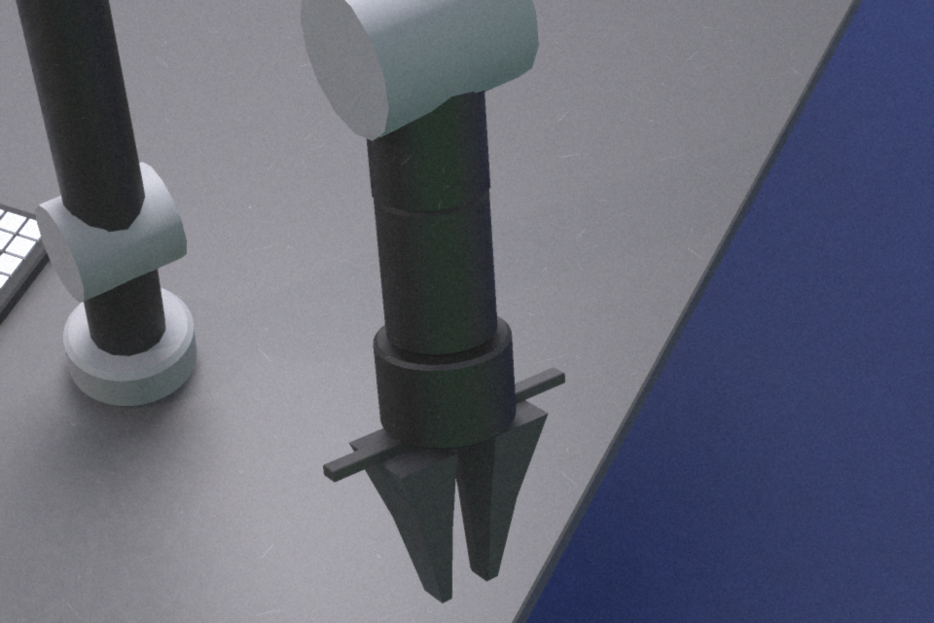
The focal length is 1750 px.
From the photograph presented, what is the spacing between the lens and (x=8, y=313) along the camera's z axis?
125.7cm

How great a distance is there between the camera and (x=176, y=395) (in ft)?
3.99

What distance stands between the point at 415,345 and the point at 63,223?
40.9cm

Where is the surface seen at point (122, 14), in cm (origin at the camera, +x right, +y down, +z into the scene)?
(-29.3, -25.3, 149.0)

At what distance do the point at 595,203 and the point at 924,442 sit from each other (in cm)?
106.4

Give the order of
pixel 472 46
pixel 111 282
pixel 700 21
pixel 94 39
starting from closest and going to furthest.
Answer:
pixel 472 46 → pixel 94 39 → pixel 111 282 → pixel 700 21

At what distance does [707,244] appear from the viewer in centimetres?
132.8

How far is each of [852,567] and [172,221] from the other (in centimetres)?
126.0

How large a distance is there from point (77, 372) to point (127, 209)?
0.15m

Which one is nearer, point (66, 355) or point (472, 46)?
point (472, 46)

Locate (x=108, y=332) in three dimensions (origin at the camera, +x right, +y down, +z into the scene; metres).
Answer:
(-0.241, 0.014, 1.175)

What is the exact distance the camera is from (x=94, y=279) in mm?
1109

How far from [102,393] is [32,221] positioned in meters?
0.18

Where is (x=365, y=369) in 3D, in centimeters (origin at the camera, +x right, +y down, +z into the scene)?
(-7.2, 4.1, 123.7)

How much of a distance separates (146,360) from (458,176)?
1.686ft

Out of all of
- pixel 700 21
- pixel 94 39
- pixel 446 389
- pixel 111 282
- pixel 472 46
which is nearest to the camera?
pixel 472 46

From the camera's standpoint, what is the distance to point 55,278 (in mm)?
1285

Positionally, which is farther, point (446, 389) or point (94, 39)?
point (94, 39)

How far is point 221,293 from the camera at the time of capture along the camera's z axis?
1.28 m

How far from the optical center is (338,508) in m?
1.16

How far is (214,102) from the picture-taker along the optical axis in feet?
4.65

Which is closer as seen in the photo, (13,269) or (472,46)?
(472,46)

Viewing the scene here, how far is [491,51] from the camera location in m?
0.71
